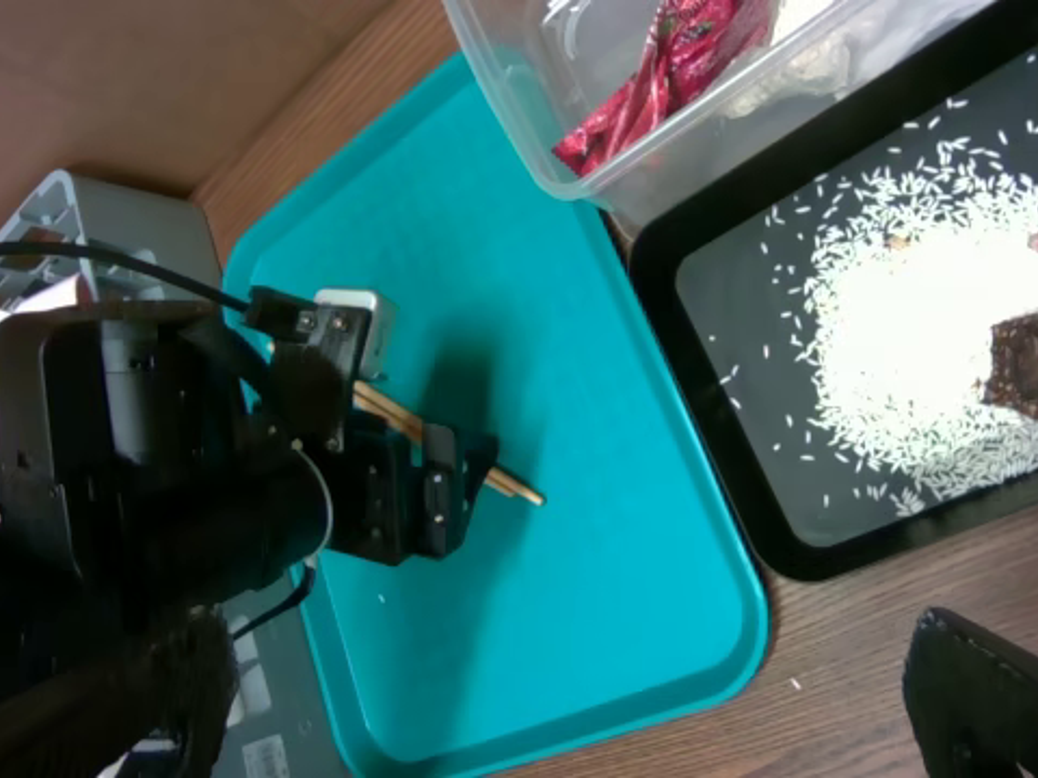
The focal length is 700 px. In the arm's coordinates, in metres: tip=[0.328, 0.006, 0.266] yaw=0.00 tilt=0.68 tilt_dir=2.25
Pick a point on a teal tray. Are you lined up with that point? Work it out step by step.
Teal tray: at (509, 651)
Where the gripper would land, going straight down: (827, 502)
Offset right in the picture ≈ -0.180 m
Offset up in the picture ≈ -0.095 m
Picture right, in the arm's axes = (cos(yaw), sin(yaw)) = (cos(0.00), sin(0.00)) = (1.000, 0.000)
Picture up, in the arm's axes = (-sin(yaw), cos(yaw)) = (0.000, 1.000)
Move = offset right × picture right + offset up × picture up = -0.180 × (1.000, 0.000) + (-0.095) × (0.000, 1.000) = (-0.180, -0.095) m
Target = tip + move = (0.328, 0.006) + (-0.180, -0.095) = (0.148, -0.089) m
Distance to move = √((-0.180)² + (-0.095)²) = 0.204 m
Lined up (within 0.02 m)? 0.204 ≥ 0.02, so no
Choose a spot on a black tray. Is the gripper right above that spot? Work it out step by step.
Black tray: at (805, 547)
Where the gripper would land, going straight down: (827, 502)
Offset right in the picture ≈ -0.011 m
Offset up in the picture ≈ -0.022 m
Picture right, in the arm's axes = (cos(yaw), sin(yaw)) = (cos(0.00), sin(0.00)) = (1.000, 0.000)
Picture up, in the arm's axes = (-sin(yaw), cos(yaw)) = (0.000, 1.000)
Move = offset right × picture right + offset up × picture up = -0.011 × (1.000, 0.000) + (-0.022) × (0.000, 1.000) = (-0.011, -0.022) m
Target = tip + move = (0.328, 0.006) + (-0.011, -0.022) = (0.317, -0.016) m
Distance to move = √((-0.011)² + (-0.022)²) = 0.025 m
Lined up (within 0.02 m)? 0.025 ≥ 0.02, so no
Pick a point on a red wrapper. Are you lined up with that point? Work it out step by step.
Red wrapper: at (682, 57)
Where the gripper would land, going straight down: (827, 502)
Offset right in the picture ≈ -0.052 m
Offset up in the picture ≈ 0.205 m
Picture right, in the arm's axes = (cos(yaw), sin(yaw)) = (cos(0.00), sin(0.00)) = (1.000, 0.000)
Picture up, in the arm's axes = (-sin(yaw), cos(yaw)) = (0.000, 1.000)
Move = offset right × picture right + offset up × picture up = -0.052 × (1.000, 0.000) + 0.205 × (0.000, 1.000) = (-0.052, 0.205) m
Target = tip + move = (0.328, 0.006) + (-0.052, 0.205) = (0.276, 0.211) m
Distance to move = √((-0.052)² + 0.205²) = 0.211 m
Lined up (within 0.02 m)? 0.211 ≥ 0.02, so no
